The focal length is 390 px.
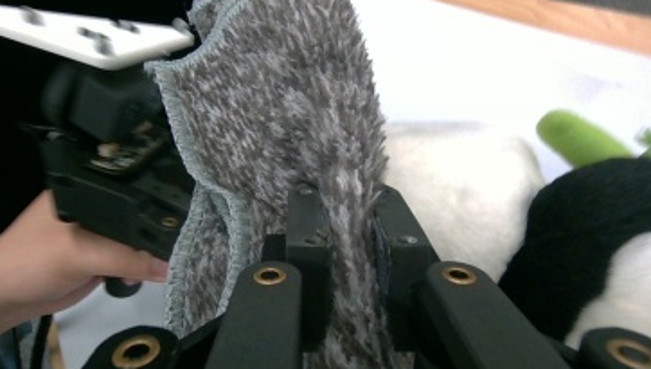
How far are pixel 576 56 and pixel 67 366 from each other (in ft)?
1.613

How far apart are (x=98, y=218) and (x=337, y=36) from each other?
0.464 feet

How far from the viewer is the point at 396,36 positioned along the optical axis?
43.1cm

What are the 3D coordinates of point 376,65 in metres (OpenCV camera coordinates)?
(0.053, -0.124, 0.413)

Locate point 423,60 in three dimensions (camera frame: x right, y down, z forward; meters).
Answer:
(0.097, -0.123, 0.394)

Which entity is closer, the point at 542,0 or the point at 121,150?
the point at 121,150

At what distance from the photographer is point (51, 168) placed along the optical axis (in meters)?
0.173

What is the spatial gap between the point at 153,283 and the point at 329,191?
288 mm

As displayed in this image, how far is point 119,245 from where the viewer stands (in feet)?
0.649

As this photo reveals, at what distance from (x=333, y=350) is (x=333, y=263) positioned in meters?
0.019

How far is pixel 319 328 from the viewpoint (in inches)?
3.13

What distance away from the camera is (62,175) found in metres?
0.172

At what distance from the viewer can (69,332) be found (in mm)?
327

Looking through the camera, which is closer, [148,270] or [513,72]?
[148,270]

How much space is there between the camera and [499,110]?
0.326 metres

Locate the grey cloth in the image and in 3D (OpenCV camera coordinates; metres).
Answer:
(288,117), at (-0.011, -0.020, 0.116)

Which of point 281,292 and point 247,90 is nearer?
point 281,292

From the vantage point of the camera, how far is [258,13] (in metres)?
0.118
